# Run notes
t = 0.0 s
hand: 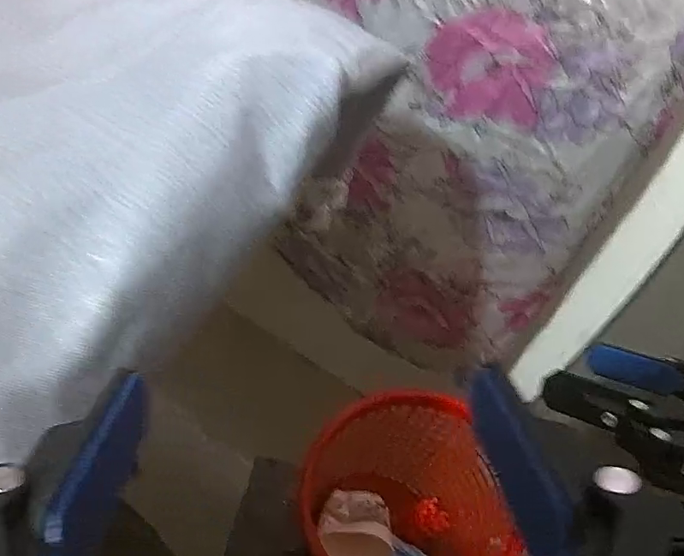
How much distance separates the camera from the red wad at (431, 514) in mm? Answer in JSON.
{"value_mm": 537}

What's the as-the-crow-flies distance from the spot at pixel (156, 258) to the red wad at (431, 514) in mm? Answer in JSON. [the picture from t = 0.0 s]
{"value_mm": 491}

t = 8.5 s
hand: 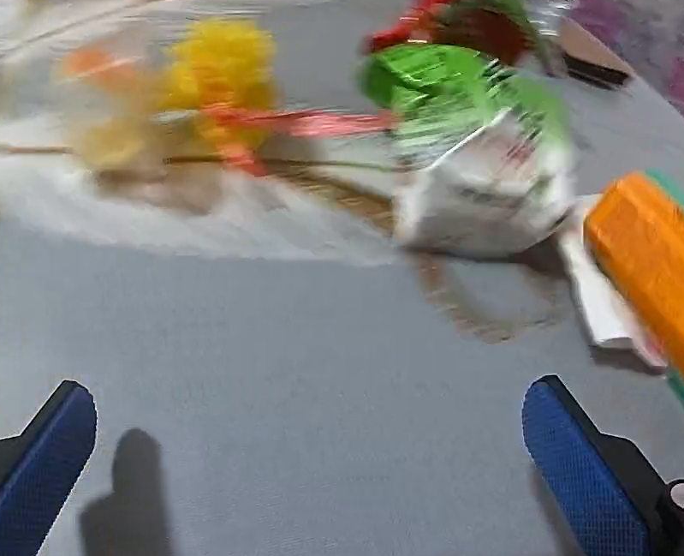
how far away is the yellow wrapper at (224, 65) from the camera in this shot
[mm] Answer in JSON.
{"value_mm": 172}

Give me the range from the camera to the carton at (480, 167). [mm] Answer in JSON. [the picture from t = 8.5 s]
{"value_mm": 178}

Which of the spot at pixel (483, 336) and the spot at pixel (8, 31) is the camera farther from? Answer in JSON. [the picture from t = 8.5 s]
{"value": "spot at pixel (8, 31)"}

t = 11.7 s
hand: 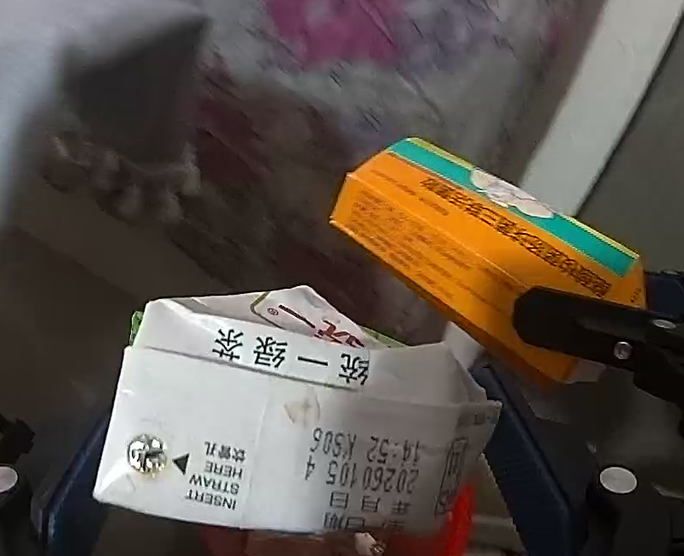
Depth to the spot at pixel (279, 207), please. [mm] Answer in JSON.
{"value_mm": 474}

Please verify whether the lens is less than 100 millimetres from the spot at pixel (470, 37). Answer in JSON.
{"value": false}

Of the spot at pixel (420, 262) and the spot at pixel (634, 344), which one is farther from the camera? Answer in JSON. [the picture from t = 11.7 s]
{"value": "spot at pixel (420, 262)"}

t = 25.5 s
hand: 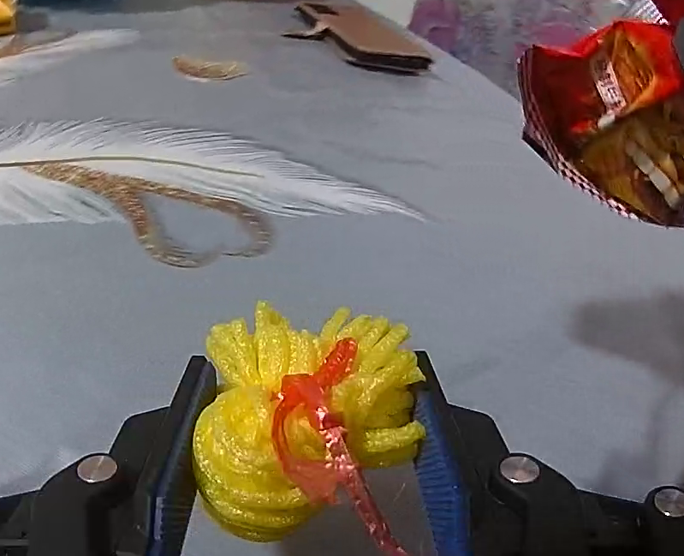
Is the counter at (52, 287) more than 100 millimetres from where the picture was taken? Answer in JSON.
{"value": true}

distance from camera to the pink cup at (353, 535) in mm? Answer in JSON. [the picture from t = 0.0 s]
{"value_mm": 487}

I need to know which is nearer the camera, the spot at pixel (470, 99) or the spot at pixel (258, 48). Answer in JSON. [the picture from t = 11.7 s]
{"value": "spot at pixel (470, 99)"}

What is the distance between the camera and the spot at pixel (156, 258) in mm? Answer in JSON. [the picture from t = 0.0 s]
{"value_mm": 157}

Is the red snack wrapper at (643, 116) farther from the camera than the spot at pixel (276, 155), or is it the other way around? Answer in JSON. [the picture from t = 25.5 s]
{"value": "spot at pixel (276, 155)"}

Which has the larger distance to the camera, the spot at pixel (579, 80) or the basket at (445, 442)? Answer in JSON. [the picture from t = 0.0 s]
{"value": "basket at (445, 442)"}

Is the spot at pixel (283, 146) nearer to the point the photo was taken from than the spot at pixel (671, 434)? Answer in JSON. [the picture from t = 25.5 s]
{"value": false}

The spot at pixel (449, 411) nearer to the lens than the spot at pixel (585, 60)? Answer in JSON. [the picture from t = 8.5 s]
{"value": true}

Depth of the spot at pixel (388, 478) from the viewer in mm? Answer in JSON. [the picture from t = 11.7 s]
{"value_mm": 94}

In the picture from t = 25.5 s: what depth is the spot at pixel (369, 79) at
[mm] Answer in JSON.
{"value_mm": 427}

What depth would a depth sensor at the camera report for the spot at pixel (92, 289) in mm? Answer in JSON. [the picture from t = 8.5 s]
{"value_mm": 147}

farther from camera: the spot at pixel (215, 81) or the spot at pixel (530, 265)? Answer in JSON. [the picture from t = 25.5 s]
{"value": "spot at pixel (215, 81)"}

